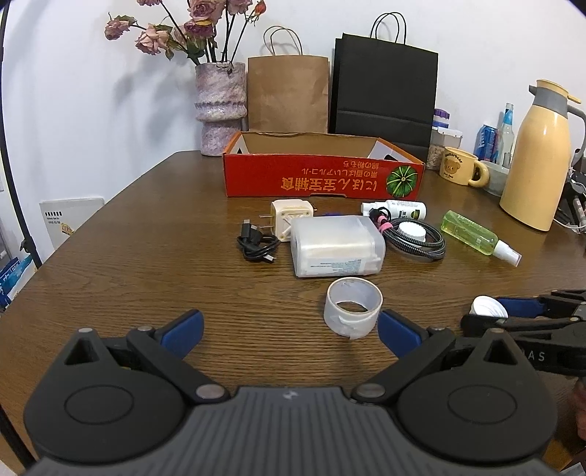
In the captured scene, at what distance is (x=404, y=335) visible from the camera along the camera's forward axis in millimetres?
110

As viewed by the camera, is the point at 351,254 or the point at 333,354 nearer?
the point at 333,354

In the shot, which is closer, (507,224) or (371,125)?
(507,224)

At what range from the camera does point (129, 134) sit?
70.8 cm

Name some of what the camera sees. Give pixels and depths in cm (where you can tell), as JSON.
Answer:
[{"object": "yellow mug", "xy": [460, 167], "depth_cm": 56.3}, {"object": "brown paper bag", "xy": [288, 93], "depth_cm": 60.9}, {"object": "black paper bag", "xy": [385, 88], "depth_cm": 55.2}, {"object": "green spray bottle", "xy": [476, 236], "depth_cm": 30.9}, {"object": "red cardboard box", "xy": [322, 178], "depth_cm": 41.3}, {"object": "short black cable", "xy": [256, 245]}]

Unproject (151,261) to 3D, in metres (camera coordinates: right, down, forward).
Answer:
(-0.153, 0.019, 0.272)

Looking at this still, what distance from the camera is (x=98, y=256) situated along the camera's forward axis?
0.896 ft

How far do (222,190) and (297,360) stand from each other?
1.109 ft

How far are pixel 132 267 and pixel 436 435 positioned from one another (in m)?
0.30

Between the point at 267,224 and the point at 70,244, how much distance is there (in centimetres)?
28.6

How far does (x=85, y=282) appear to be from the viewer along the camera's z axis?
9.20 inches

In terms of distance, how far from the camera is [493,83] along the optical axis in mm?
589

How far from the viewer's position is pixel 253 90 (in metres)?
0.62

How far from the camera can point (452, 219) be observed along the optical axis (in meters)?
0.34

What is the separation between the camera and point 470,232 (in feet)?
1.03

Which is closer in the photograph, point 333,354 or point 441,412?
point 441,412

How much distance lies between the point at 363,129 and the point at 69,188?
3.490ft

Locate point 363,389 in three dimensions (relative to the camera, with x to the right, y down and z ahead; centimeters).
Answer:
(1.8, 3.7, 6.0)
